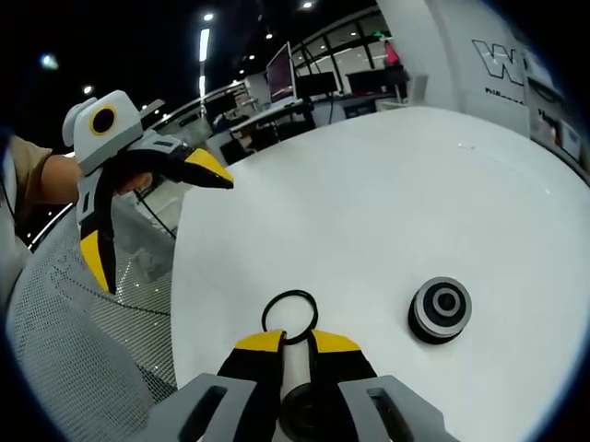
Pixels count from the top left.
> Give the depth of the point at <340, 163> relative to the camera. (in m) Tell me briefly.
The point at <340, 163> appears at a camera distance of 0.314 m.
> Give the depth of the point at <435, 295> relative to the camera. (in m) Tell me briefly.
The point at <435, 295> appears at a camera distance of 0.092 m.
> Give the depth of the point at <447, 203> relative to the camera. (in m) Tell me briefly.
The point at <447, 203> appears at a camera distance of 0.170 m.
